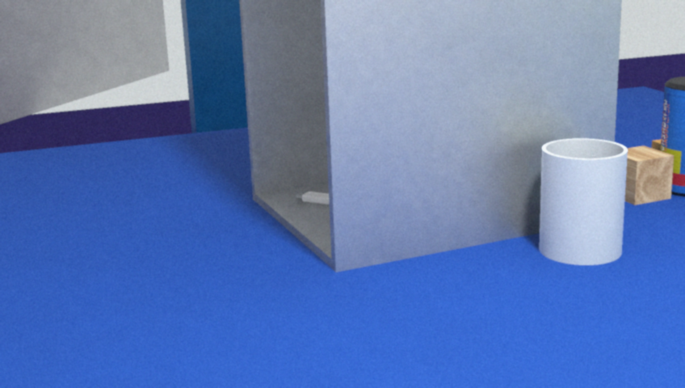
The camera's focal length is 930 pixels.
Along the camera's viewing axis, the mug at <582, 200> is 822 mm out.
Along the camera's viewing axis, the point at <509, 307> is 758 mm out.
Along the camera's viewing axis, the cube at <648, 175> is 991 mm out.
Along the camera's viewing axis, the point at <360, 1> is 785 mm out.
